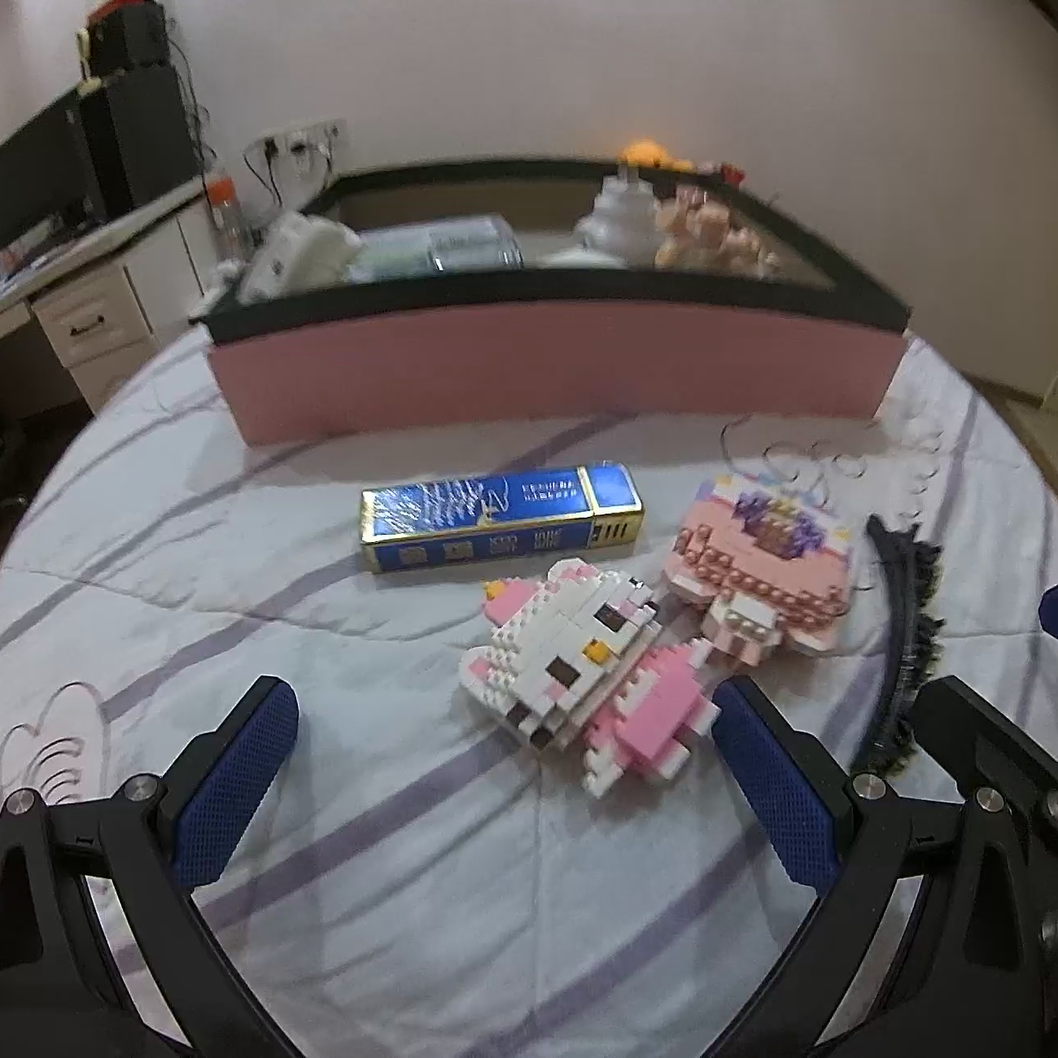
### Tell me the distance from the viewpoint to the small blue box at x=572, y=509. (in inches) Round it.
around 5 in

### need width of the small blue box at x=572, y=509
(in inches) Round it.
around 1 in

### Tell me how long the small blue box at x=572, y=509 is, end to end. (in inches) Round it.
around 3 in

